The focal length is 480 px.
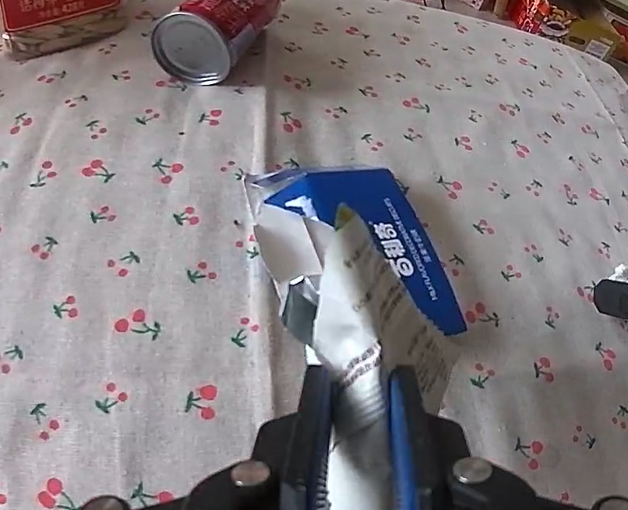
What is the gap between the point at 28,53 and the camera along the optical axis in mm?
256

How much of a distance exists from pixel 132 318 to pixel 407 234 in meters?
0.12

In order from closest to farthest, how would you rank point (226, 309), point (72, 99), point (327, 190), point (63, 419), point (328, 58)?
point (63, 419) < point (226, 309) < point (327, 190) < point (72, 99) < point (328, 58)

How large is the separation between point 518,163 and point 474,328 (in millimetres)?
135

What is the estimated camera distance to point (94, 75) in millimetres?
256

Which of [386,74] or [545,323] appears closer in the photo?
[545,323]

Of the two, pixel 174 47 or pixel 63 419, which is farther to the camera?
pixel 174 47

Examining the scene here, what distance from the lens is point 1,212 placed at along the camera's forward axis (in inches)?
7.71

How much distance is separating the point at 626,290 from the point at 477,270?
8.0 centimetres

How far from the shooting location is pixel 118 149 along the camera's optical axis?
229 millimetres

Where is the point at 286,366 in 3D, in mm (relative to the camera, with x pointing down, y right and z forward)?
(43, -11, 184)

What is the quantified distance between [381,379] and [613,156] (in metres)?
0.33

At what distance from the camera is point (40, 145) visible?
221 millimetres

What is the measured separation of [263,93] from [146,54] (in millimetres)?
86

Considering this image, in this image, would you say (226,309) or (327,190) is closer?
(226,309)

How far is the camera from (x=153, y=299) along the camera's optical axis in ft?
0.62

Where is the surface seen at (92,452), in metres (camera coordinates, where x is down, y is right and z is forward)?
(0.071, -0.082, 0.151)

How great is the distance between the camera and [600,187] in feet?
0.97

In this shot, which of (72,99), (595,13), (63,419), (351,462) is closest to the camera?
(351,462)

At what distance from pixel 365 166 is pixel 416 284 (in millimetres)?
79

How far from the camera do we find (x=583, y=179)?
297 millimetres

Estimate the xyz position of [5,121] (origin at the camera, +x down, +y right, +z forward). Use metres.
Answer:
(-0.075, -0.178, 0.226)

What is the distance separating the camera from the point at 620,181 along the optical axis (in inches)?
12.09
